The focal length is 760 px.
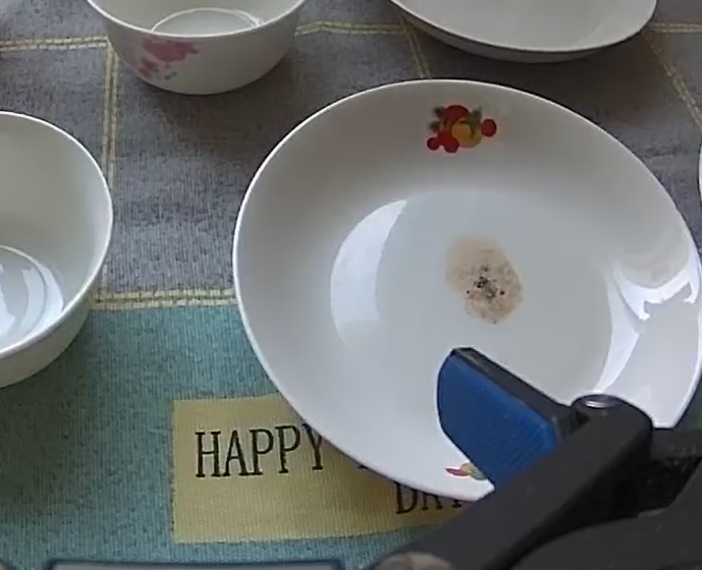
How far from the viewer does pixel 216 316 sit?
0.282 metres

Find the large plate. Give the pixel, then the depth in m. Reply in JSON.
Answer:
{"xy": [472, 280], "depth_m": 0.294}

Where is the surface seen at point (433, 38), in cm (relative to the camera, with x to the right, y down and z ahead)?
(4.6, -12.6, 38.2)

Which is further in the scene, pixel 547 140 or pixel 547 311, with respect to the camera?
pixel 547 140

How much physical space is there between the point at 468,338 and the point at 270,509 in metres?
0.094

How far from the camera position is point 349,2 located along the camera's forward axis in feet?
1.281

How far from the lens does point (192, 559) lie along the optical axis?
23.3 centimetres

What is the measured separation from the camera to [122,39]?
29.8 cm

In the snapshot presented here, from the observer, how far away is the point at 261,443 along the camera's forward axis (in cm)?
25.7

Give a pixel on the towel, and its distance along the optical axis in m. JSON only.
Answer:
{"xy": [39, 468], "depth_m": 0.240}

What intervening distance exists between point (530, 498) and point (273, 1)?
12.60 inches

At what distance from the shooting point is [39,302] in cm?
26.6

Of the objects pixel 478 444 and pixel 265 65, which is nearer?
pixel 478 444

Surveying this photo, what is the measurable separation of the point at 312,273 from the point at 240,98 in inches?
4.30

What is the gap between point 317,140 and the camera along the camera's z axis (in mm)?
295

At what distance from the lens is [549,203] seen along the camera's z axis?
316mm

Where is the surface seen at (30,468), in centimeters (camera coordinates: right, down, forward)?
(-10.6, 6.6, 24.0)

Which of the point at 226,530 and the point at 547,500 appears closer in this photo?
the point at 547,500

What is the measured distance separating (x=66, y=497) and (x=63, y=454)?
0.052 feet
